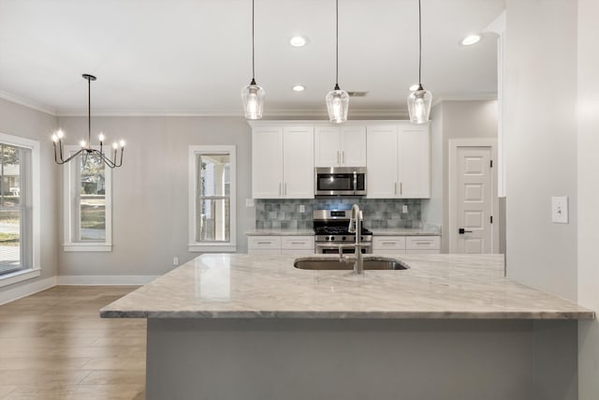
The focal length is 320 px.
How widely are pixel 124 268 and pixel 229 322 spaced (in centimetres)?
417

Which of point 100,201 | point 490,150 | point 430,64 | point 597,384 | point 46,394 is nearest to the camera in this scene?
point 597,384

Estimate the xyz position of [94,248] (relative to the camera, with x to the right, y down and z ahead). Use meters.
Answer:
(-3.10, 0.73, 4.85)

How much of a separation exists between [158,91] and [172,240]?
2152 millimetres

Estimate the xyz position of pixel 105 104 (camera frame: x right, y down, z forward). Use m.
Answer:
(-2.76, -1.36, 4.57)

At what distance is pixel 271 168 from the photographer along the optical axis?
4484 mm

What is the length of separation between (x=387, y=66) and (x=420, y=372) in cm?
287

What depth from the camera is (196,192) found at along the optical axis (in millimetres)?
4879

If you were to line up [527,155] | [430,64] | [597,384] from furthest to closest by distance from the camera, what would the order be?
[430,64] → [527,155] → [597,384]

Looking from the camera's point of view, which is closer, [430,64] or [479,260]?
[479,260]

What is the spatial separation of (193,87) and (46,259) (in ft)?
11.1

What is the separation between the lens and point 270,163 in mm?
4480

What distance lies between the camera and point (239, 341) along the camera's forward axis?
1.44 metres

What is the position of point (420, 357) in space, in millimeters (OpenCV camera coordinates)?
(534, 692, 1417)

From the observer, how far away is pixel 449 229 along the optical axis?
13.5 feet

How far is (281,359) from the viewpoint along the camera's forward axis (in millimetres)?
1441

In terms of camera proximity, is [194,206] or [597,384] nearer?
[597,384]

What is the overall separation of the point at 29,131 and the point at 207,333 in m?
4.64

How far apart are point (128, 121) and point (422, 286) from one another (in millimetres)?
4870

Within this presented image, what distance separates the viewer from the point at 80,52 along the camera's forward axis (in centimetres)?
299

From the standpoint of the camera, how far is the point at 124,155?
16.0 ft

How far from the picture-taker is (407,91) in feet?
13.2
